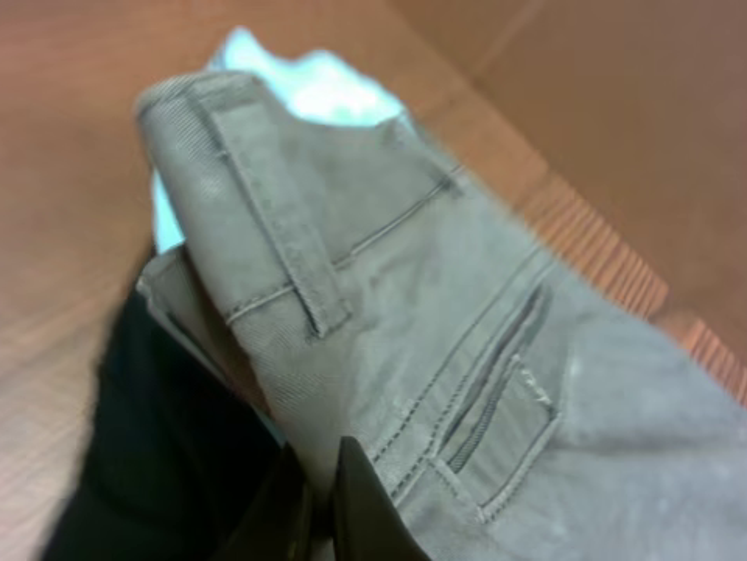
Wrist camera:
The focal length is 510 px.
Input: Tell me whether the welt pocket at (497,391) or the light blue garment at (296,84) is closer to the end effector's fingertips.
Output: welt pocket
Input: Which way should the end effector shift to line up with the black garment at (162,454), left or right?
Output: left
